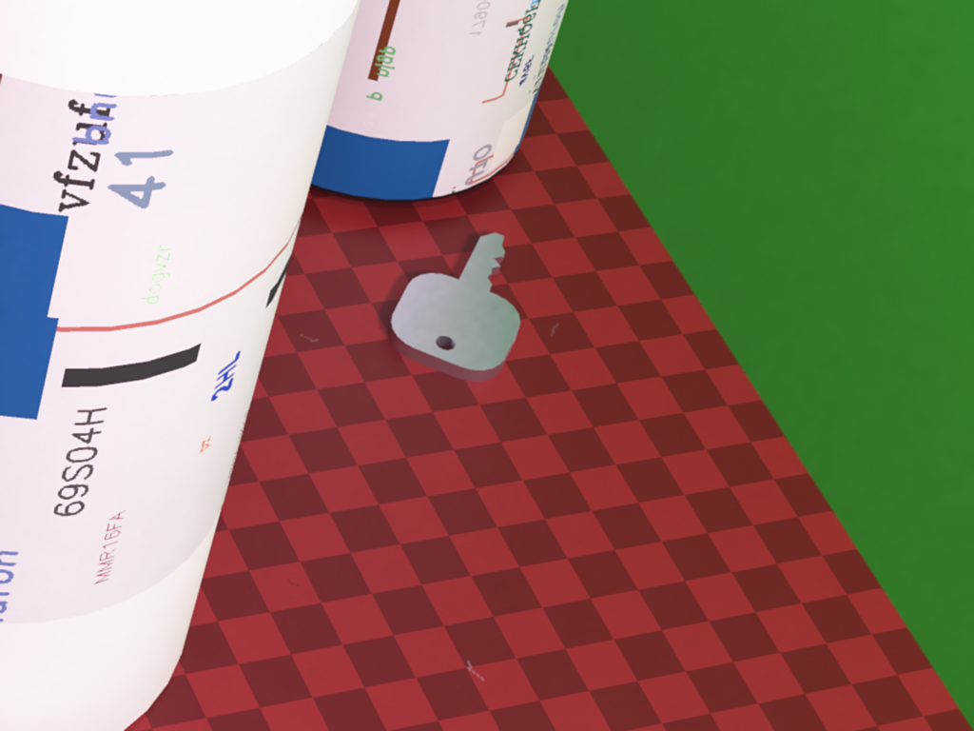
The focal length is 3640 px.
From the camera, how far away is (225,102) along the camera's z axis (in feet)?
1.733

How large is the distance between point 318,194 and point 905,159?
240 mm

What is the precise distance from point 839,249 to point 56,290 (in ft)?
1.520

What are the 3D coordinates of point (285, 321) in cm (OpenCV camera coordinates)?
(-4.0, -0.9, 72.4)

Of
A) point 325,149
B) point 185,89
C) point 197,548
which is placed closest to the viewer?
point 185,89

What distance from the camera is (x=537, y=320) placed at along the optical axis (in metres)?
0.742

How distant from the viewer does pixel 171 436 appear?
1.905ft

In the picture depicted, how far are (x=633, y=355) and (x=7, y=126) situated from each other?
0.242m

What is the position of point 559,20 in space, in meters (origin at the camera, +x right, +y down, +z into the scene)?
(0.015, -0.071, 0.748)

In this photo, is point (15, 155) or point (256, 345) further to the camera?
point (256, 345)

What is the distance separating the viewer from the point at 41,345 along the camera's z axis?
1.812ft

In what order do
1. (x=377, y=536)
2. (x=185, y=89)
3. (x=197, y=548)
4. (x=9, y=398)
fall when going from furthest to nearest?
(x=377, y=536) → (x=197, y=548) → (x=9, y=398) → (x=185, y=89)

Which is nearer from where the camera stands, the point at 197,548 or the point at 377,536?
the point at 197,548

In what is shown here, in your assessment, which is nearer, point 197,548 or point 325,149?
point 197,548

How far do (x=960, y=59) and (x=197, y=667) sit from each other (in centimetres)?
34.1

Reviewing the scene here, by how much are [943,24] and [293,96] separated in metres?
0.411

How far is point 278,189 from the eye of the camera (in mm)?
556

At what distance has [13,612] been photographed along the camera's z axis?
595 mm

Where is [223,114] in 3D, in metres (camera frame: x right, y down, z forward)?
(-0.038, -0.037, 0.530)

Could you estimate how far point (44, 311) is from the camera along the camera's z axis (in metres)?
0.547

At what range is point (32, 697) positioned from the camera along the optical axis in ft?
2.009

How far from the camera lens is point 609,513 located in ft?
2.319

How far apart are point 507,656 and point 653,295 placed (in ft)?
0.366
